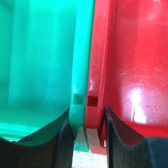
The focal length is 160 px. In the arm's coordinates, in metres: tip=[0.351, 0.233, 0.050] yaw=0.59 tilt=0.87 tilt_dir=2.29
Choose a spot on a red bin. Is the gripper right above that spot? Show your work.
Red bin: pixel (164, 55)
Going straight down, the gripper lands at: (91, 109)
Gap right in the picture ≈ 0.074 m
Gap up in the picture ≈ 0.054 m
Picture right, in the arm's axes = (cos(yaw), sin(yaw)) = (cos(0.59), sin(0.59)) = (0.831, 0.556)
Picture up, in the arm's axes = (-sin(yaw), cos(yaw)) = (-0.556, 0.831)
Move = gap right · picture right + gap up · picture up = 0.074 · (0.831, 0.556) + 0.054 · (-0.556, 0.831) = (0.031, 0.086) m
Goal = tip + move = (0.351, 0.233) + (0.031, 0.086) = (0.382, 0.319) m
Distance to move = √(0.031² + 0.086²) = 0.091 m
Lined up (within 0.02 m)? 0.091 ≥ 0.02, so no
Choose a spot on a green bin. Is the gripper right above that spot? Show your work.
Green bin: pixel (15, 55)
Going straight down, the gripper lands at: (91, 109)
Gap right in the picture ≈ -0.097 m
Gap up in the picture ≈ 0.058 m
Picture right, in the arm's axes = (cos(yaw), sin(yaw)) = (cos(0.59), sin(0.59)) = (0.831, 0.556)
Picture up, in the arm's axes = (-sin(yaw), cos(yaw)) = (-0.556, 0.831)
Move = gap right · picture right + gap up · picture up = -0.097 · (0.831, 0.556) + 0.058 · (-0.556, 0.831) = (-0.113, -0.006) m
Goal = tip + move = (0.351, 0.233) + (-0.113, -0.006) = (0.238, 0.227) m
Distance to move = √((-0.113)² + (-0.006)²) = 0.113 m
Lined up (within 0.02 m)? 0.113 ≥ 0.02, so no
